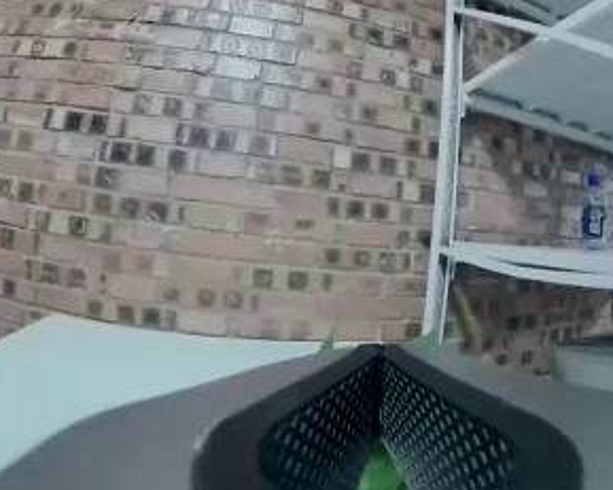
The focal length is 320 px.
From this vantage point, how far off is the spot at pixel x=387, y=215? (in centimeters) Round it. Number only.
Answer:
78
Based on this photo, what's the distance between the spot at pixel x=202, y=130 and the spot at pixel x=499, y=73? (in centimeters) Round it. Number only.
Answer:
72
Camera-to-spot at pixel x=503, y=28 range? (in centimeters) Round it. Number only.
Answer:
77
Give the 3D distance separating the spot at pixel x=293, y=304 and the spot at pixel x=387, y=215. (in centimeters) Round it. Number only.
Answer:
31
